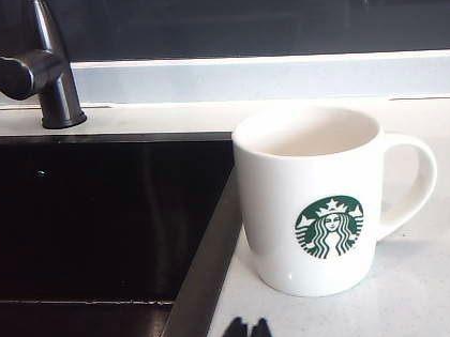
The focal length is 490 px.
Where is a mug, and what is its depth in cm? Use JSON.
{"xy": [319, 200], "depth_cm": 25.2}
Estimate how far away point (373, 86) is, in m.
0.597
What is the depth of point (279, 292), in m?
0.279
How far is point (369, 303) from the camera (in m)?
0.267
